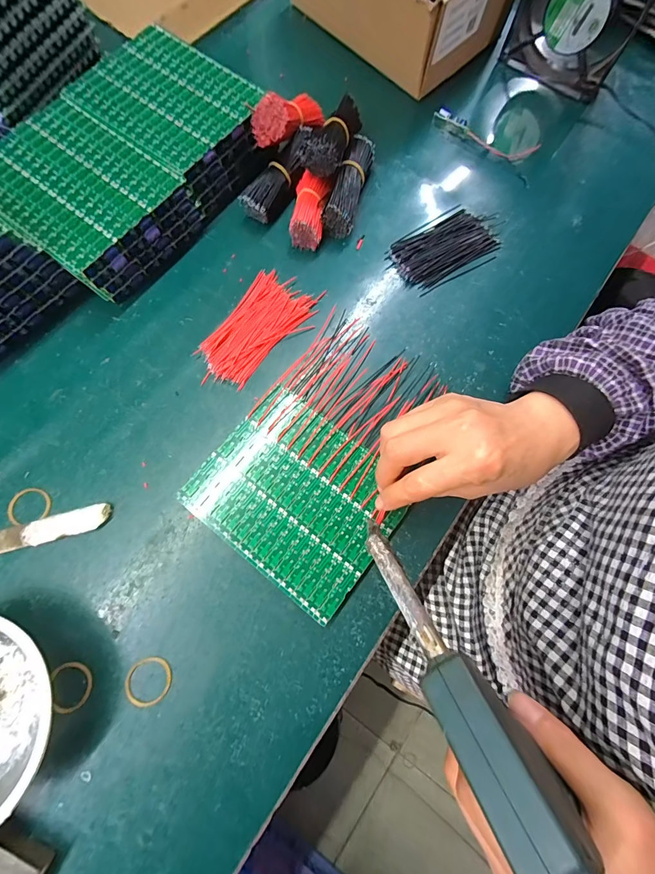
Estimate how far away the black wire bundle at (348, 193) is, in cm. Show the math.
Edges: (363, 135), (332, 239)
Real size: about 11.0 cm
Size in the image = sqrt((363 - 332)^2 + (239 - 135)^2) = 109 px
Focal length: about 370 px
Depth = focal length * real size / size in the image = 370 * 11.0 / 109 = 37.3 cm
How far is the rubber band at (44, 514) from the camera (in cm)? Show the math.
Edges: (7, 506), (52, 506)
Real size: about 3.5 cm
Size in the image = 52 - 7 = 45 px
Depth = focal length * real size / size in the image = 370 * 3.5 / 45 = 28.8 cm
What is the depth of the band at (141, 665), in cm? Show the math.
Edges: (148, 656), (148, 708)
Real size: about 3.6 cm
Size in the image = 708 - 656 = 52 px
Depth = focal length * real size / size in the image = 370 * 3.6 / 52 = 25.6 cm
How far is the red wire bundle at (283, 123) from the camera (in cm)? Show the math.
Edges: (250, 120), (324, 120)
Real size: about 7.4 cm
Size in the image = 324 - 250 = 74 px
Depth = focal length * real size / size in the image = 370 * 7.4 / 74 = 37.0 cm
